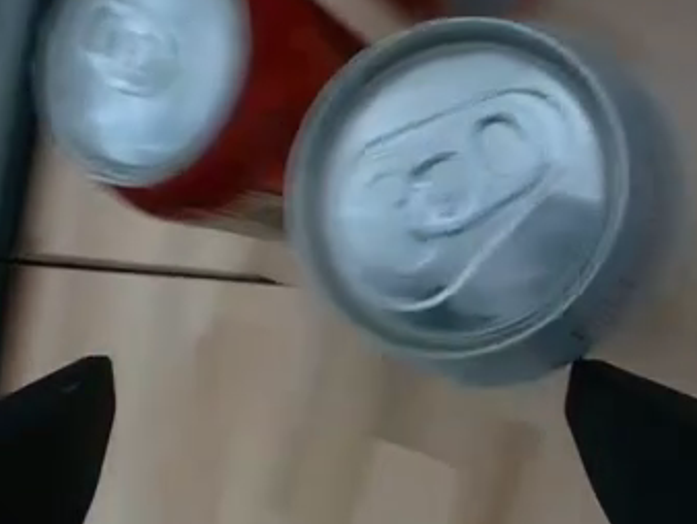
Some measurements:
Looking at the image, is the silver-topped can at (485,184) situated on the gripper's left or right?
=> right
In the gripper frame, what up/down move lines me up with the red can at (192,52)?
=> up 52 millimeters
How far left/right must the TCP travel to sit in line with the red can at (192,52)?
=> left 27 millimeters
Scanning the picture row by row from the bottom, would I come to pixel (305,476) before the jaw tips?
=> yes
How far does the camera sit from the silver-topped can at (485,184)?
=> 91 millimeters
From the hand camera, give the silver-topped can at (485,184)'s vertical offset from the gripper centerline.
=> up 36 millimeters
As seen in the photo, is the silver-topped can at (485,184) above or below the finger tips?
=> above
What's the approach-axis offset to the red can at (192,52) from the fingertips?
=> 28 millimeters
